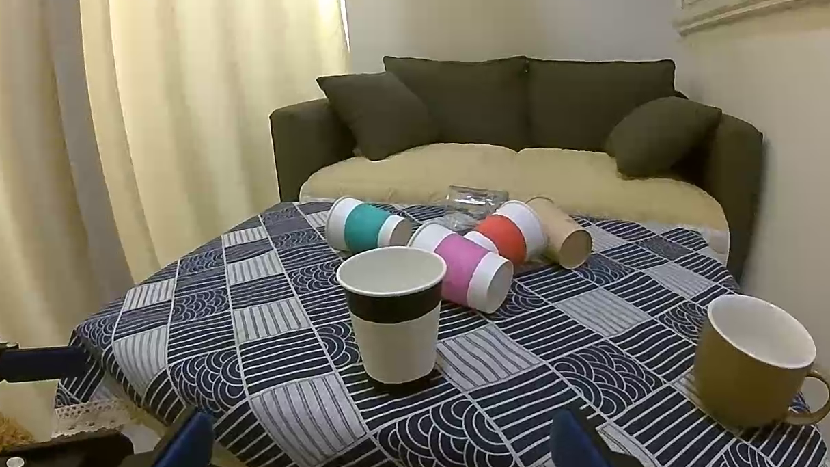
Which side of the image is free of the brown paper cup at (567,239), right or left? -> Left.
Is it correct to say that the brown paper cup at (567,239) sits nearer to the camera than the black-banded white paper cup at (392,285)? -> No.
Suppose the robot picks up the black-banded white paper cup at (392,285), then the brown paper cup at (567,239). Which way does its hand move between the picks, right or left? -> Right.
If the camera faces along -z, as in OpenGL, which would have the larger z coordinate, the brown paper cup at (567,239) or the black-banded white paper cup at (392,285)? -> The black-banded white paper cup.
